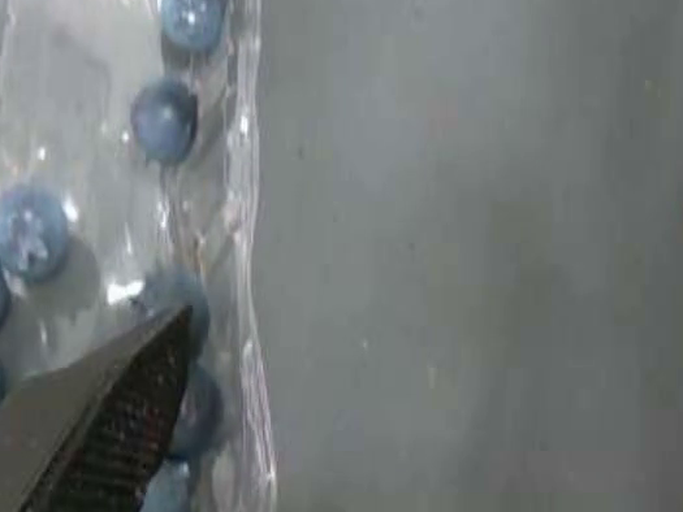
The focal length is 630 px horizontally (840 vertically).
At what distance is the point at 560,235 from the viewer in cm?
21.9

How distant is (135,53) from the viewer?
0.760 ft

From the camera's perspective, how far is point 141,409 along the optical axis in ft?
0.331

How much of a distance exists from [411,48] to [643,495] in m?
0.147

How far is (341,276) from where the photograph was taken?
0.669 ft

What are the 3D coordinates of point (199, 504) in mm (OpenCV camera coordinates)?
(-36, 49, 164)

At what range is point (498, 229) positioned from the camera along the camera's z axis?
0.713 feet

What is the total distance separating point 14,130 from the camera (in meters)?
0.214

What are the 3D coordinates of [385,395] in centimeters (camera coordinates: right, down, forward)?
(1.4, 3.2, 18.9)

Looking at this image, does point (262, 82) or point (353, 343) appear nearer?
point (353, 343)

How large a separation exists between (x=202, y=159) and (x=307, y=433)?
0.080 metres

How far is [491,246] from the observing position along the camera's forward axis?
21.4 centimetres

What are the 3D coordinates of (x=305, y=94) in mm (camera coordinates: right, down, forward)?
(-12, -43, 233)

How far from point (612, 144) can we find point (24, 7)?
0.717 feet

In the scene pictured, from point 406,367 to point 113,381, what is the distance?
0.374 feet

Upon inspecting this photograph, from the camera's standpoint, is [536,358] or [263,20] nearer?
[536,358]

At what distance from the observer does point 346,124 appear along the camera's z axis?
22.9cm

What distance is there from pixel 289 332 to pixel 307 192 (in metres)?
0.040

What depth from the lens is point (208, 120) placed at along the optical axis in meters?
0.223

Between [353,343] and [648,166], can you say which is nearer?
[353,343]

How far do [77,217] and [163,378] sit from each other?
0.359 ft
